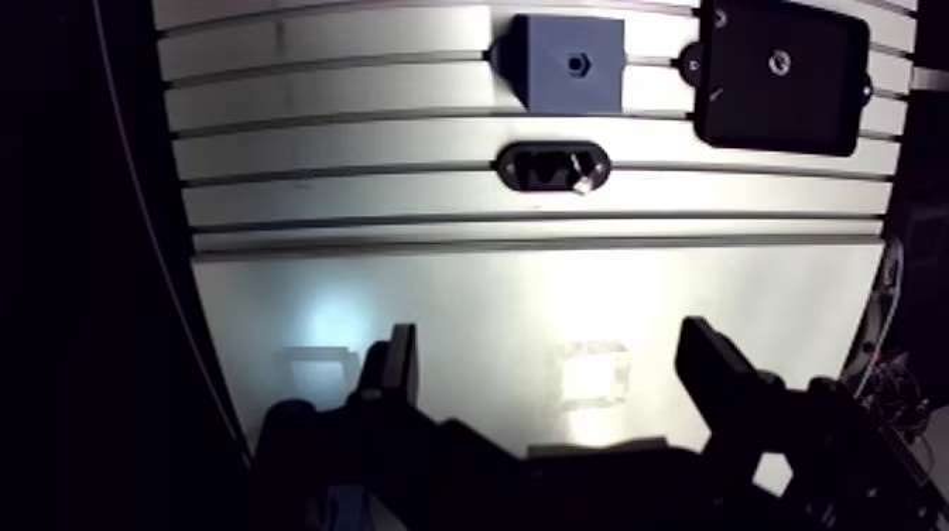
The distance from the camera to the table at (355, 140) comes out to 0.471 m.
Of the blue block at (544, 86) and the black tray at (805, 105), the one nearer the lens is the blue block.
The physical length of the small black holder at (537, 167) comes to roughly 0.109 m.
